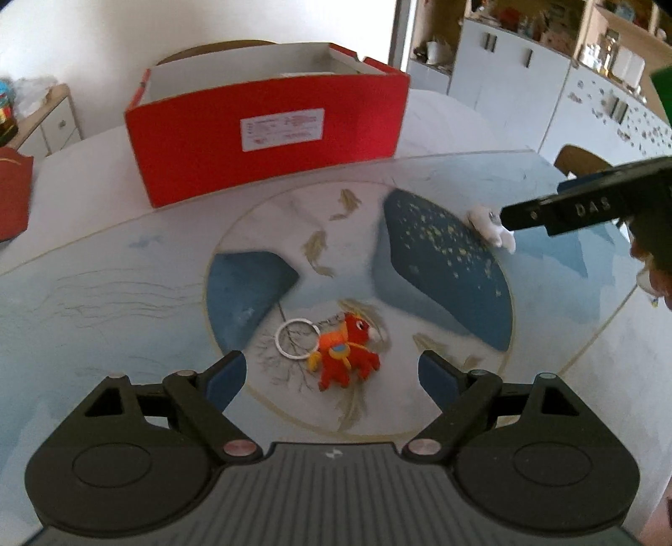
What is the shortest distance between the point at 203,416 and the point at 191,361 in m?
0.127

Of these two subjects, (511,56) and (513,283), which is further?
(511,56)

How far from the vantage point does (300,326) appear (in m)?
0.206

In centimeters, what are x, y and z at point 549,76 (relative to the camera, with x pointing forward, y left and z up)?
(130.9, -138.0, 128.7)

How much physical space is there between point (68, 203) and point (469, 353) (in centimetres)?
45.7

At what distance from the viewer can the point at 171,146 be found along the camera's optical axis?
0.763 feet

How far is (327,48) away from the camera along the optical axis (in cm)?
38.5

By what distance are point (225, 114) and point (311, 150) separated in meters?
0.100

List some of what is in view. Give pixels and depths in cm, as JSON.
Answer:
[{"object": "blue patterned table mat", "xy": [126, 294], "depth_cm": 21.0}, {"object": "open red box", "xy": [269, 135], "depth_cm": 26.9}]

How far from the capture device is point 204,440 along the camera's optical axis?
0.205ft

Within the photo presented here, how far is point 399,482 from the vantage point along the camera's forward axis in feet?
0.159

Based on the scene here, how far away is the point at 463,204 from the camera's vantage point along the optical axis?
308 millimetres

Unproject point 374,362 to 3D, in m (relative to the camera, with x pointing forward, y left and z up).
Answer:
(0.183, -0.026, -0.049)

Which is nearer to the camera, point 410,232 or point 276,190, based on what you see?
point 410,232

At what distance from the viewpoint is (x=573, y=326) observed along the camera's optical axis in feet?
0.708

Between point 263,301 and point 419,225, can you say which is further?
point 419,225

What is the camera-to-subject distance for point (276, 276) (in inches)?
9.07

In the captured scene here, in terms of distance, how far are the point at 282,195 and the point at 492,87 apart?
7.700 feet
